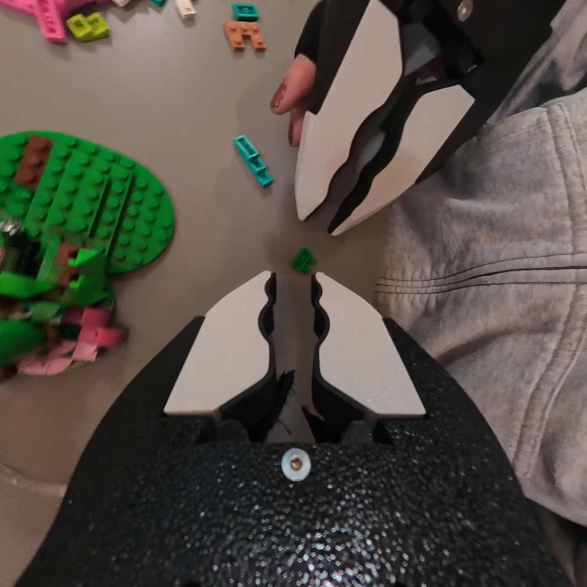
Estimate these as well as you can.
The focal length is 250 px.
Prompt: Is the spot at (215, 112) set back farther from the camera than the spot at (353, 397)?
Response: yes

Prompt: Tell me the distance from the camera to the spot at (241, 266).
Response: 155 mm

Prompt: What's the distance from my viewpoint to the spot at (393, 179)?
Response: 136 mm

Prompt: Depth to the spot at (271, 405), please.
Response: 77 mm

